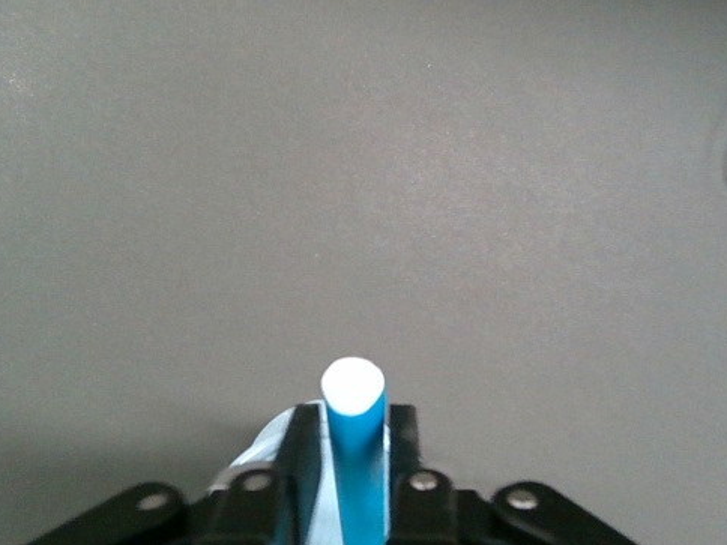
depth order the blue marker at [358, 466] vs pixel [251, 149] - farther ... pixel [251, 149]
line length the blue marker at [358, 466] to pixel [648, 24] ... 31.4 cm
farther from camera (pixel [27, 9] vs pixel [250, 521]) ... pixel [27, 9]
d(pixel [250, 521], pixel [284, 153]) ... 22.7 cm
